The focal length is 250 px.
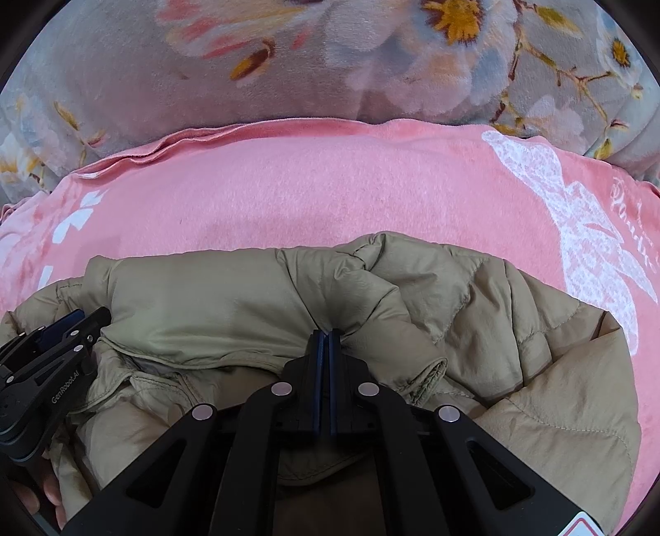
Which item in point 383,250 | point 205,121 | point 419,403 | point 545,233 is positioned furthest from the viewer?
point 205,121

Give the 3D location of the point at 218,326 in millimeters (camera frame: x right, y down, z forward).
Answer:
(-51, 22, 105)

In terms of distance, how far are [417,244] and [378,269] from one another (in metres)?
0.022

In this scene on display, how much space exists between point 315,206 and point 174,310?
10.5 cm

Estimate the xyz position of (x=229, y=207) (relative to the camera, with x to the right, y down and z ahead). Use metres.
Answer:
(-0.075, -0.051, 0.170)

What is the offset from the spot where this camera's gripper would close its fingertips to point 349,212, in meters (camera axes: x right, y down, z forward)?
(0.010, -0.077, 0.027)

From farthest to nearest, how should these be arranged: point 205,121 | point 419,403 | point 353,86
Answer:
point 205,121, point 353,86, point 419,403

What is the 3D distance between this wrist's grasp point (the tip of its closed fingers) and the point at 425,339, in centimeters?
5.2

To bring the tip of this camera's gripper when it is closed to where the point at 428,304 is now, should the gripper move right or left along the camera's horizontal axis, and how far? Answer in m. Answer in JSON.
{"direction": "right", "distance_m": 0.040}

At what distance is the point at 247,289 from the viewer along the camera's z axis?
111 millimetres

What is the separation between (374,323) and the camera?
10.2 centimetres

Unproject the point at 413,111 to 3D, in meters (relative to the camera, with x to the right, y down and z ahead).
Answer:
(0.092, -0.187, 0.233)

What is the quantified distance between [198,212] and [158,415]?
0.477ft

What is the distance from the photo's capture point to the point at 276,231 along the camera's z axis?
6.01 inches

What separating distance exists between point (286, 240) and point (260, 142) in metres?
0.141

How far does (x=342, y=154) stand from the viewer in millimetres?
190

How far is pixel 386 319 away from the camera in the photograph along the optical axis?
10.2 cm

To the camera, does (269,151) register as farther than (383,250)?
Yes

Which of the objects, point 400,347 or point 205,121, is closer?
point 400,347

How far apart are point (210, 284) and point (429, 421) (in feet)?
0.350

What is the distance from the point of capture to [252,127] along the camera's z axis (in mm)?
232

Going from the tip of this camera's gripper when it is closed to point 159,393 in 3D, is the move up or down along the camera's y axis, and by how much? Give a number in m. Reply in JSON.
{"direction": "down", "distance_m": 0.019}

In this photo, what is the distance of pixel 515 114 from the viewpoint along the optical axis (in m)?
0.218

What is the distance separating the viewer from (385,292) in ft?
0.346

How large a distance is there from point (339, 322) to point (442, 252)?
5.7cm

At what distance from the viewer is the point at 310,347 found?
0.332ft

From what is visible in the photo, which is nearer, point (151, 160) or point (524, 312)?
point (524, 312)
